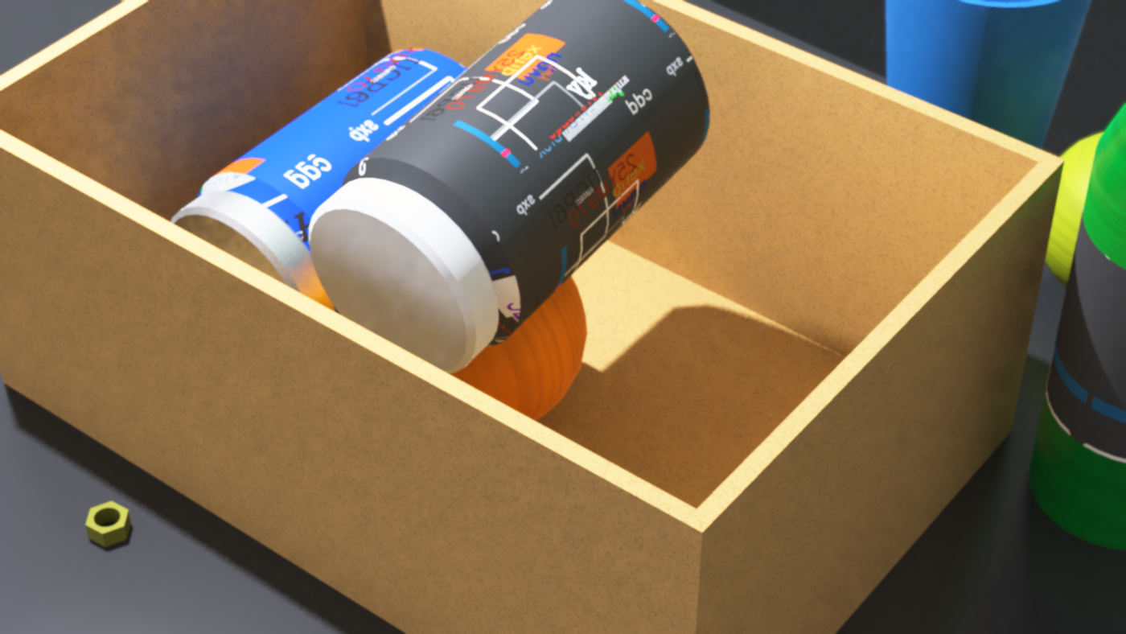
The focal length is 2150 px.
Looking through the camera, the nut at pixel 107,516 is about 723 millimetres away.
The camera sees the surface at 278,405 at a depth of 661 millimetres.
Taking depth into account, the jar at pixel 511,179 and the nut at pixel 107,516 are 193 millimetres apart.
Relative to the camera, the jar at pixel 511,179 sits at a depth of 641 millimetres.
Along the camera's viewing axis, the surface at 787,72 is 723 millimetres out.
